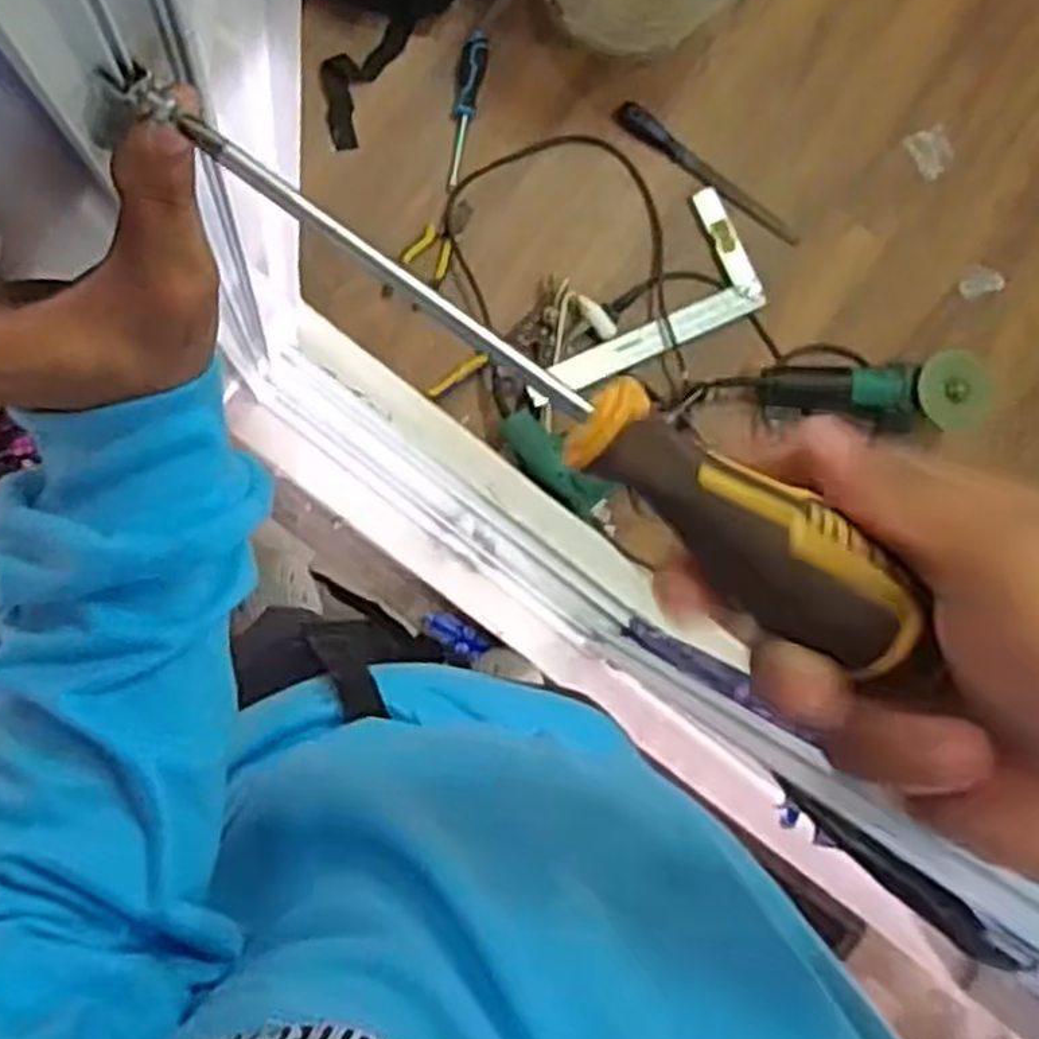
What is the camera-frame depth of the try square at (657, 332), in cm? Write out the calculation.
Edges: (724, 200), (570, 388)
Real size across the view ≈ 31.9 cm
Size in the image = √((724 - 570)² + (388 - 200)²) = 243 px
Focal length ≈ 1000 px
Depth = focal length · real size / size in the image = 1000 · 31.9 / 243 = 131.3 cm
